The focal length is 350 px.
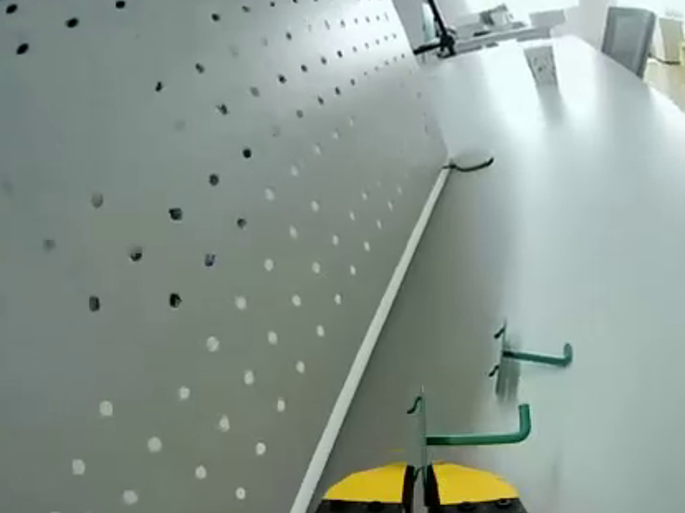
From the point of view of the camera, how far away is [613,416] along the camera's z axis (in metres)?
0.118

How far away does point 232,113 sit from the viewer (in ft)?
0.527

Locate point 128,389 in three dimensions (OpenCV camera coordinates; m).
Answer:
(-0.084, 0.045, 0.107)

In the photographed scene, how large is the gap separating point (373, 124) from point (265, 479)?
258 millimetres

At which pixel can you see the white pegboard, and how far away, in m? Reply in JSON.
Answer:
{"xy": [143, 277], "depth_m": 0.120}

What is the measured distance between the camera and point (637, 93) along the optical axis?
1.305 feet

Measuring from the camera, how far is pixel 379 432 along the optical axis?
0.183 m

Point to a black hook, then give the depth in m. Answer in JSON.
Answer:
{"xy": [469, 166], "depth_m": 0.396}

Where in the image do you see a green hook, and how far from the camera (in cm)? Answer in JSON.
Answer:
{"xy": [475, 439], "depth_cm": 10.5}

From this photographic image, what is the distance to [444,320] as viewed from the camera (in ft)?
0.745

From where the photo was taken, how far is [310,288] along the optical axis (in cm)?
19.9

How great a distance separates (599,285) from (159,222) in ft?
0.807

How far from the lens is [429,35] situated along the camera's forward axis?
71.55 inches

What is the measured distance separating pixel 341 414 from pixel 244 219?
0.420 feet

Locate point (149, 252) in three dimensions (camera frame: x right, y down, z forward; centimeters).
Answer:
(-7.7, -0.4, 12.4)

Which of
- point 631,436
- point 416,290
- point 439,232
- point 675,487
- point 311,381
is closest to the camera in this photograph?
point 675,487

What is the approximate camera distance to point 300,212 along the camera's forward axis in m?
0.197

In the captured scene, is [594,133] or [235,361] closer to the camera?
[235,361]

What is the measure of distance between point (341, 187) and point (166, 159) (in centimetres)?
12.5

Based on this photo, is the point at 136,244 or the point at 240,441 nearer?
the point at 136,244

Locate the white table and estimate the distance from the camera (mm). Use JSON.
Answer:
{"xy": [639, 310], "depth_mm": 151}
